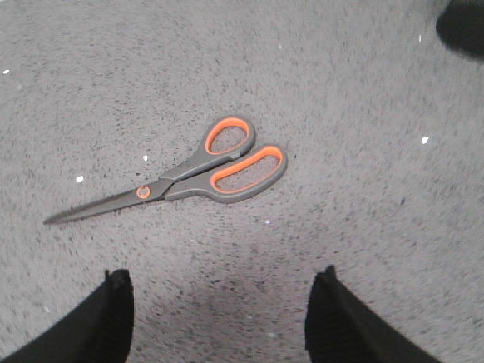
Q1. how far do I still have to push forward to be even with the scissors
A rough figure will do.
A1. Roughly 214 millimeters.

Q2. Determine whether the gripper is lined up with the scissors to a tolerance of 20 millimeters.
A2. No

